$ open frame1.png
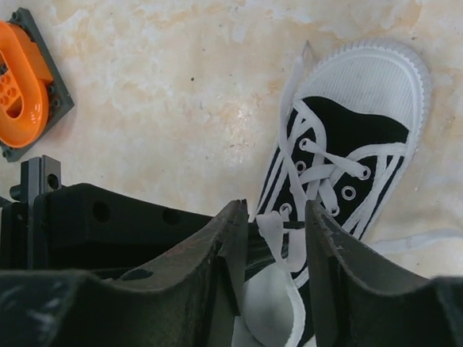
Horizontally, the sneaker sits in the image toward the right.
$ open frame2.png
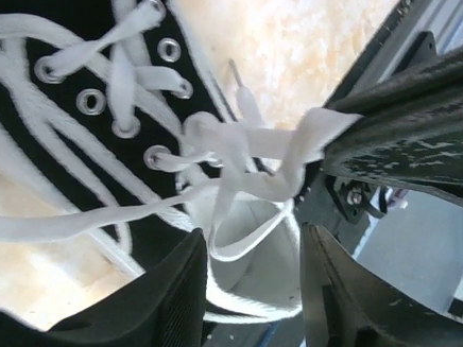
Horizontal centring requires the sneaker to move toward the right.
